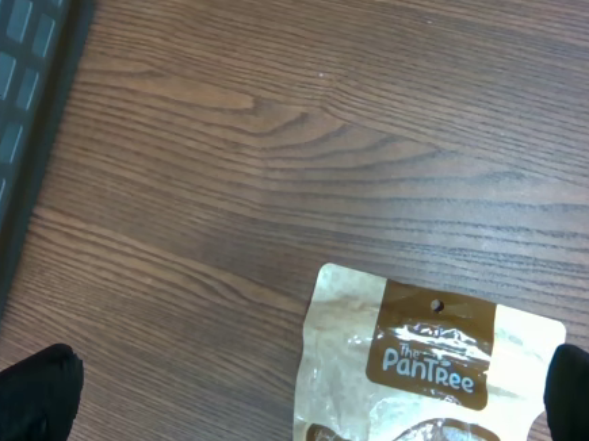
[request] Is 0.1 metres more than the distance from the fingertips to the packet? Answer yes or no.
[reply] no
